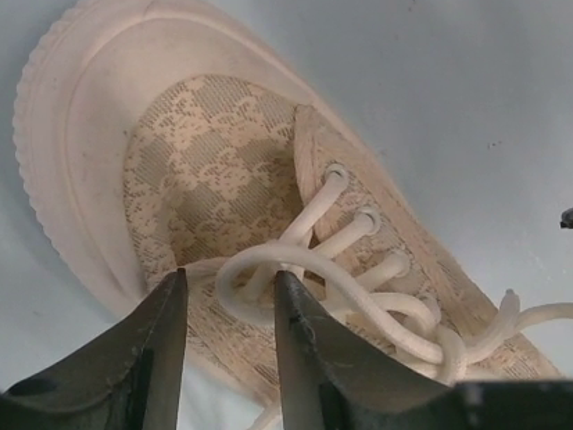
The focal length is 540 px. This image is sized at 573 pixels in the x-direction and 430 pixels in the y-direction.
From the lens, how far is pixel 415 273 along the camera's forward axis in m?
0.17

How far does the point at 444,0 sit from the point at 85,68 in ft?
0.52

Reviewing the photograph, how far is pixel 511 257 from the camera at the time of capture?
0.26 meters

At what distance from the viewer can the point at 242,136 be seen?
0.16 m

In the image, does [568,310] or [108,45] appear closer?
[108,45]

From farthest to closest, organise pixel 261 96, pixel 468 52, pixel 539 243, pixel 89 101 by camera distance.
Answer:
pixel 539 243 > pixel 468 52 > pixel 261 96 > pixel 89 101

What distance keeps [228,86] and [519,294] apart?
0.19 meters

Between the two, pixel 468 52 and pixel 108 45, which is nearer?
pixel 108 45

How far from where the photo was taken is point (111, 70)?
132 millimetres

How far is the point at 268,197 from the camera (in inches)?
6.81

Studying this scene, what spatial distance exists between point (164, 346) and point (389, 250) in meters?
0.09

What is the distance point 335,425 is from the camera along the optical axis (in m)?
0.06

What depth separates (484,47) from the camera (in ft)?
0.78

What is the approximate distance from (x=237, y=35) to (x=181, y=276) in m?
0.07

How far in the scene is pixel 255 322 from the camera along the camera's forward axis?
0.16 m

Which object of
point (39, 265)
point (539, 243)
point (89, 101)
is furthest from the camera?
point (539, 243)

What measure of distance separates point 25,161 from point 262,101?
0.227 ft

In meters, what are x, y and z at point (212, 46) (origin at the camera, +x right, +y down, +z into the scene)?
(-0.020, -0.045, 0.143)

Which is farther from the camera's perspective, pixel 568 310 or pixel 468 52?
pixel 468 52

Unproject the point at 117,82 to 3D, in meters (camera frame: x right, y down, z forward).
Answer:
(-0.043, -0.033, 0.133)

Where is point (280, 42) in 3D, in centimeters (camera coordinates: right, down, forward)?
(-0.2, -6.4, 20.2)

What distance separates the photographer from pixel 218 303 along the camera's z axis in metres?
0.16

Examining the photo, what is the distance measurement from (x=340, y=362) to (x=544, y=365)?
0.442ft
